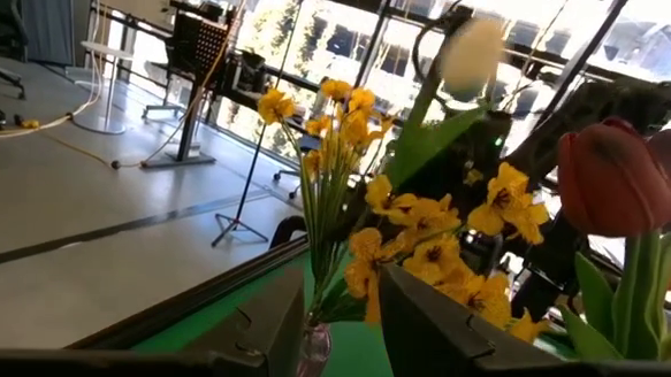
If the gripper were lined up over the small pink vase @ [311, 352] but meant to reach the dark red bud @ [614, 172], which way should it shift in the image, left or right? Answer in JSON.
Answer:
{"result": "right"}
Is a leftward move in the image the correct choice for getting from the dark red bud @ [614, 172] to the small pink vase @ [311, 352]? Answer in JSON.
Answer:
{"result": "yes"}
